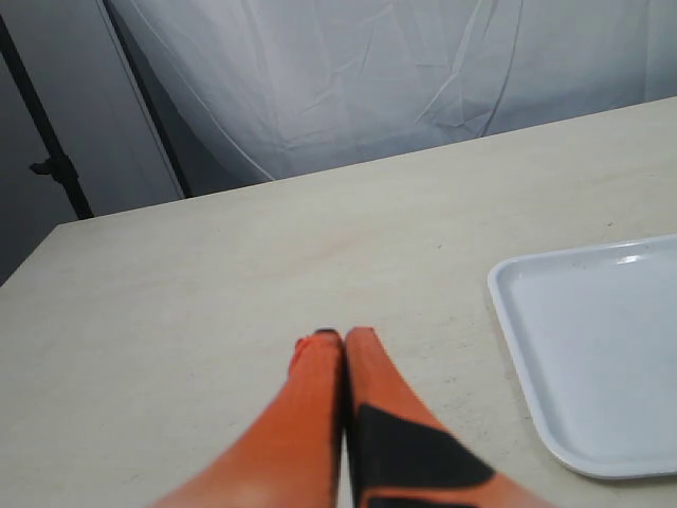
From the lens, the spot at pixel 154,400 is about 40.2 cm away.
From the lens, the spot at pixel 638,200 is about 50.7 cm away.
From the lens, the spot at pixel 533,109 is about 77.3 cm away.
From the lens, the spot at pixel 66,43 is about 79.2 cm away.
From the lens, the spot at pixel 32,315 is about 54.6 cm away.
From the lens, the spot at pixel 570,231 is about 48.7 cm away.
